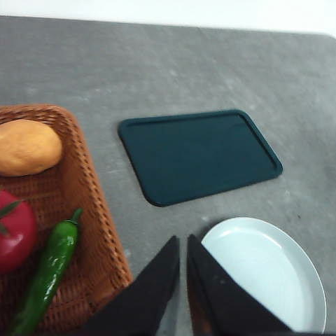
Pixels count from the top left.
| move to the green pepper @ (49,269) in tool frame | left: 13.5cm, down: 13.6cm, forward: 15.8cm |
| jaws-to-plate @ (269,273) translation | right: 11.6cm, down: 21.7cm, forward: 25.3cm |
